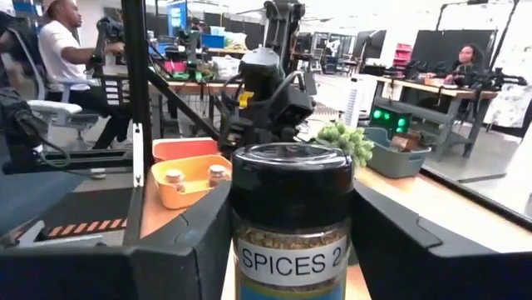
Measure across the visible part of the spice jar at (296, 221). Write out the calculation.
Actual span ~ 3.9 cm
Edge pixels: (233, 221), (350, 221)
Span in the image = 350 - 233 = 117 px
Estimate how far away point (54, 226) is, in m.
1.661
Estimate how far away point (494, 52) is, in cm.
374.3
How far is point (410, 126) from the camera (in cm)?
391.7
